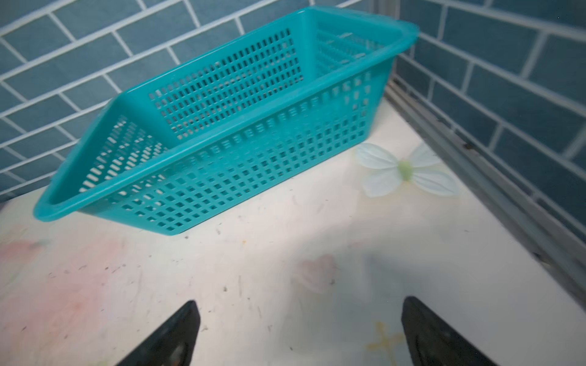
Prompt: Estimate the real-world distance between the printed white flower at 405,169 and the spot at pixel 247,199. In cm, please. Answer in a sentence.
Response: The distance from the printed white flower at 405,169 to the spot at pixel 247,199 is 19 cm.

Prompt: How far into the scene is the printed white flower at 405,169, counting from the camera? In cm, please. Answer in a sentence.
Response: The z-distance from the camera to the printed white flower at 405,169 is 22 cm.

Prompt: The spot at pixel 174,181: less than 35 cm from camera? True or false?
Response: true

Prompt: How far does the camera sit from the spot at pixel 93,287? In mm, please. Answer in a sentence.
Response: From the lens, the spot at pixel 93,287 is about 239 mm away.

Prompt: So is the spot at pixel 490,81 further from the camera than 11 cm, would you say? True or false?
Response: true

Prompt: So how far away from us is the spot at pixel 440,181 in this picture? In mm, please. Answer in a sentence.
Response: The range from the camera to the spot at pixel 440,181 is 205 mm.

